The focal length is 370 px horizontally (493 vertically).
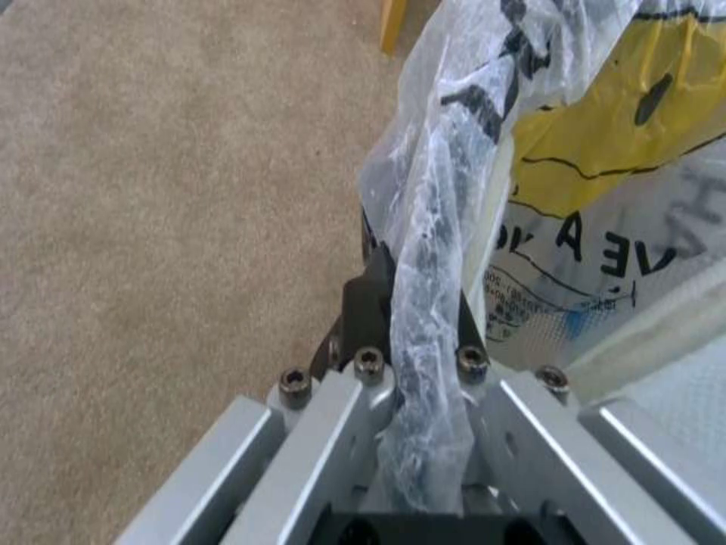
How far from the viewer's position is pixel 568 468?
70 mm

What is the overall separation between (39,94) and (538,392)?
2.051 feet

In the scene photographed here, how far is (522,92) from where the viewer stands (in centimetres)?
12.4

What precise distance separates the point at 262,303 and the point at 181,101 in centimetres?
26.9

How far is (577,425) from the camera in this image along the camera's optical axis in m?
0.078

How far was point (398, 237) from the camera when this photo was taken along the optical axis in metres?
0.136

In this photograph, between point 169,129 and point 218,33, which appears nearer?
point 169,129

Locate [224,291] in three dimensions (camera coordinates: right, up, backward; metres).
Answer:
(-0.159, -0.014, -0.425)

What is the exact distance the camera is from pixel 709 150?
0.169 m

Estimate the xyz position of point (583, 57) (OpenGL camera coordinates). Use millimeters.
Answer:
(74, 55, -123)

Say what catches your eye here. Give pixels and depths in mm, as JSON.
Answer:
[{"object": "pinched bag", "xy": [423, 303], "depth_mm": 110}]

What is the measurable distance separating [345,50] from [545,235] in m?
0.554

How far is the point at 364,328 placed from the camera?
114mm

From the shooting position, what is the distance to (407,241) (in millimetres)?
119

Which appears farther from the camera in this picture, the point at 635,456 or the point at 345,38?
the point at 345,38

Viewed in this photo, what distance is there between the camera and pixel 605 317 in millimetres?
226

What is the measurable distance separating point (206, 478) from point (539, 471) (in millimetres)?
68

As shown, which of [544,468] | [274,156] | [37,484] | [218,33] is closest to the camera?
[544,468]
